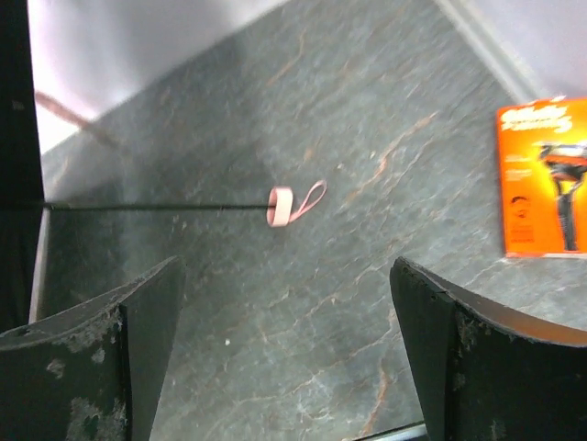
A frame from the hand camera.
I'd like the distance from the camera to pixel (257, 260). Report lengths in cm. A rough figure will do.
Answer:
approximately 51 centimeters
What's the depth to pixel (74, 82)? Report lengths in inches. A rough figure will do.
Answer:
approximately 28 inches
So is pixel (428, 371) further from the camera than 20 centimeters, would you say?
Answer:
no
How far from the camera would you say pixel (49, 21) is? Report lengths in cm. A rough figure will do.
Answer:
approximately 61 centimeters
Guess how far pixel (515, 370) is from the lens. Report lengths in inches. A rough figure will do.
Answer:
approximately 3 inches
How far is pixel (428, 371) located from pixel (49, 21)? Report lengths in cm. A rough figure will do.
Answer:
approximately 79 centimeters
